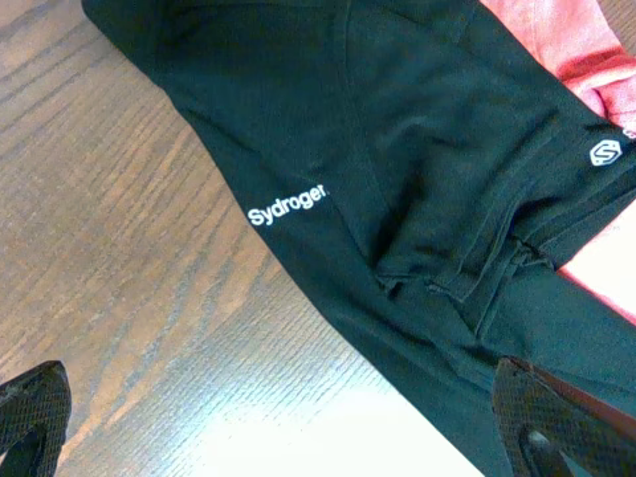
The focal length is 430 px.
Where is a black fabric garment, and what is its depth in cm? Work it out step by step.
Position in the image: (427, 172)
Edges: (315, 304), (544, 72)
Size in pixels = sqrt((544 - 315)^2 + (304 - 72)^2) = 326 px
Actual size ≈ 22.2 cm
Depth = focal length * actual size / size in pixels = 430 * 22.2 / 326 = 29.3 cm
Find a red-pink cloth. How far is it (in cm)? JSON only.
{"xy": [623, 85], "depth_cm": 28.9}
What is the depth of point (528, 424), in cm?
8.0
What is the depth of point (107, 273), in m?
0.308
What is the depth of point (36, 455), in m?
0.087
